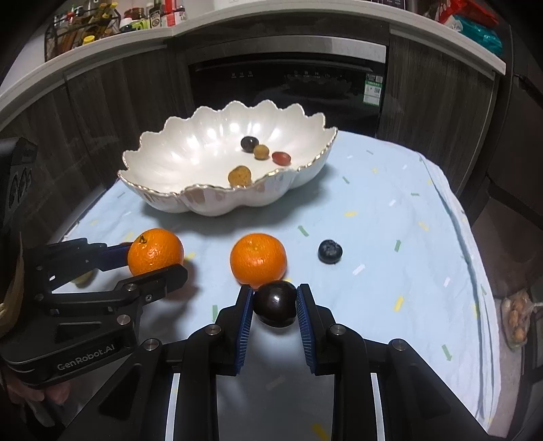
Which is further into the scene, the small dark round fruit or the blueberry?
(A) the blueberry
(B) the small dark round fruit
A
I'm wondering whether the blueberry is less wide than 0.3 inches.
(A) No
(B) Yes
A
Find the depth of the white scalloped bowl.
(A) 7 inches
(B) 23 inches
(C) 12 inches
C
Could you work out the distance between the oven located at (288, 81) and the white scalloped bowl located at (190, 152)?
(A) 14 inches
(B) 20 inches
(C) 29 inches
A
